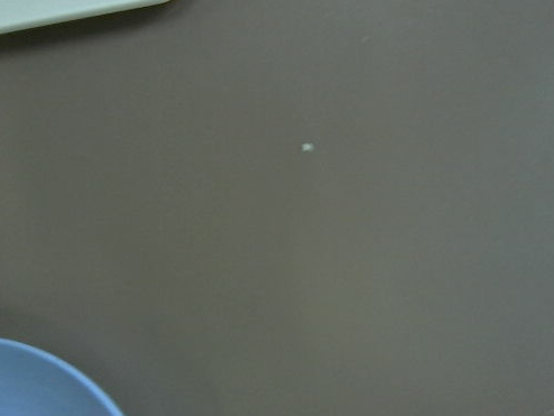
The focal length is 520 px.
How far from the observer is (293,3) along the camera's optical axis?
30.8 centimetres

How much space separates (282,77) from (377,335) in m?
0.16

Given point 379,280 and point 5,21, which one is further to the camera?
point 5,21

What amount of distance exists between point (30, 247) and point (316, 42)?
0.695 ft

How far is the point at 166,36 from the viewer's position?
0.31m

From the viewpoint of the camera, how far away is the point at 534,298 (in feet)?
0.95

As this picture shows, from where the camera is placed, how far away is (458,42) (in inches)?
11.83

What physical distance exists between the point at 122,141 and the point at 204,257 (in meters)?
0.09

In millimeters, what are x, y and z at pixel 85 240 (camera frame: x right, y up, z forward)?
(-116, -20, 311)

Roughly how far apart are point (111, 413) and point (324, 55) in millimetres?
235

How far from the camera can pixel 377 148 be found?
0.985 feet

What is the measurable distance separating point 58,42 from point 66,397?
213 millimetres

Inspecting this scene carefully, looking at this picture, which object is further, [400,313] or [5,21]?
[5,21]

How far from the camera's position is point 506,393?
286 mm

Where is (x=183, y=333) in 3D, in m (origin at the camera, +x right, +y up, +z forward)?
(-0.055, -0.074, 0.303)

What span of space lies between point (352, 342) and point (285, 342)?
0.04 metres

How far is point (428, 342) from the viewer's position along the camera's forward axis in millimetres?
292

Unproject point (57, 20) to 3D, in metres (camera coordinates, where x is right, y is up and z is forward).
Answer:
(-0.132, 0.112, 0.312)

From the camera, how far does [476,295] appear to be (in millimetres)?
291

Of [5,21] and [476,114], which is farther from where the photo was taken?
[5,21]

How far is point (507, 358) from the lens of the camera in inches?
11.32
